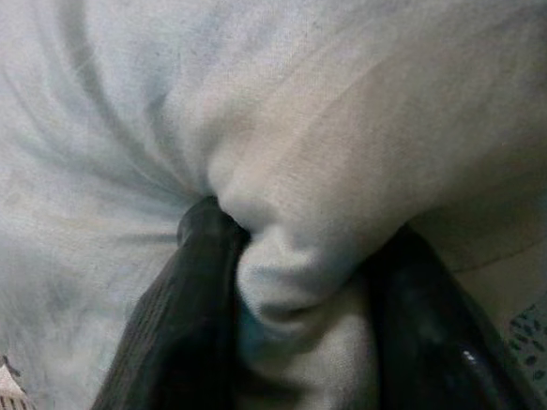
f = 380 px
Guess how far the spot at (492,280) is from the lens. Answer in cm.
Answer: Roughly 9.3 centimetres.
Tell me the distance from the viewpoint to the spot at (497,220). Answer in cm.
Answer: Roughly 8.4 centimetres.
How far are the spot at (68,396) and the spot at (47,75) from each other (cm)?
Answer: Roughly 9.9 centimetres.
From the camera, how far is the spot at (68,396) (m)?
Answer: Roughly 0.124 metres.
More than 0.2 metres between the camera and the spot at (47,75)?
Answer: Nope.
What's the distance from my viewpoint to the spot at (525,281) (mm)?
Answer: Roughly 97 millimetres.
